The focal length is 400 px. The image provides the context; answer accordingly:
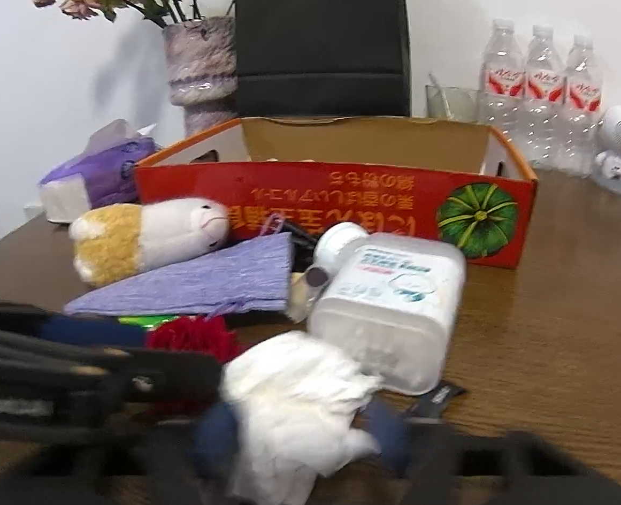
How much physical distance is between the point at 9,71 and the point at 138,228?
115.0 cm

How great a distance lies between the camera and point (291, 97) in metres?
0.556

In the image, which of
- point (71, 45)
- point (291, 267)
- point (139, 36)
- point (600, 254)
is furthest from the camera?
point (71, 45)

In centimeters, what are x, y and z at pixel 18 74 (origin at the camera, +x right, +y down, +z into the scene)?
(-84.2, -56.6, 85.6)

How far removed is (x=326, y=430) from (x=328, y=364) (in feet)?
0.093

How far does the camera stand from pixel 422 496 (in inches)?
2.24

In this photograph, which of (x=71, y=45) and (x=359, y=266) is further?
(x=71, y=45)

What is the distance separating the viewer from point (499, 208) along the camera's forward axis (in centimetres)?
25.3

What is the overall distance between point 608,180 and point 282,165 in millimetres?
514

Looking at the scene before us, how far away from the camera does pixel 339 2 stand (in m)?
0.471

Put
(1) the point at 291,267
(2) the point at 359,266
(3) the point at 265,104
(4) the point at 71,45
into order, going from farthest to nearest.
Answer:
(4) the point at 71,45 > (3) the point at 265,104 > (1) the point at 291,267 > (2) the point at 359,266

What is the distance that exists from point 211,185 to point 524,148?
0.477m

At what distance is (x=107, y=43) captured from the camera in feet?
2.412

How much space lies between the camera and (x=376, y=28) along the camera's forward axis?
1.533 feet

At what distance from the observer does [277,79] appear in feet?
1.803

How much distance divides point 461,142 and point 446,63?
206 millimetres

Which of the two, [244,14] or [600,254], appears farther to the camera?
[244,14]

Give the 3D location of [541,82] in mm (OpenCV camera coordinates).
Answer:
(326, -255, 464)

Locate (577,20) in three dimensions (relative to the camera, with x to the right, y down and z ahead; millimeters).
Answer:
(405, -376, 431)

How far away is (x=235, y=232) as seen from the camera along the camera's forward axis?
0.328 meters

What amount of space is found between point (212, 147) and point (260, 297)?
290mm

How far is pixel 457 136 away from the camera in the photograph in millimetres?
440
